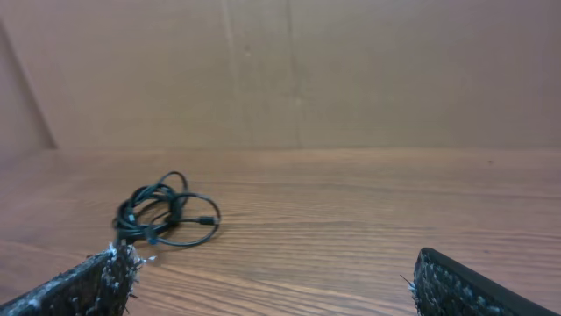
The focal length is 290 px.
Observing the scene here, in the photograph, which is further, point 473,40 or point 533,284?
point 473,40

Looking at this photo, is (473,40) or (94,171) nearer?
(473,40)

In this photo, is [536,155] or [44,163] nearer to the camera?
[536,155]

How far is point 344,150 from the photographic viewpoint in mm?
612

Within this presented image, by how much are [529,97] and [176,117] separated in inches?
28.87

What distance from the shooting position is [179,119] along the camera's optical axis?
0.726m

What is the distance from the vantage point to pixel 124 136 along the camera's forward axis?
0.808 metres

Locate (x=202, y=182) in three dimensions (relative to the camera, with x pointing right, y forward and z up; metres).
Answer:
(-0.152, 0.568, -0.051)

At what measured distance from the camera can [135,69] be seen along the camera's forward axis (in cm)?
70.6

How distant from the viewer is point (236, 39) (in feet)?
1.971

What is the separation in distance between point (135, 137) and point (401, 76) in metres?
0.693

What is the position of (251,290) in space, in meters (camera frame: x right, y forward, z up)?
(-0.030, 0.316, -0.149)

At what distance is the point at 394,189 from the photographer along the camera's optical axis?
0.455 m

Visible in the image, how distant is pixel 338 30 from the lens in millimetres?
533

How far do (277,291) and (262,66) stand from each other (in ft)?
1.485

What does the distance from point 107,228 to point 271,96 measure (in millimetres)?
400

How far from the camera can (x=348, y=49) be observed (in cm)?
54.2
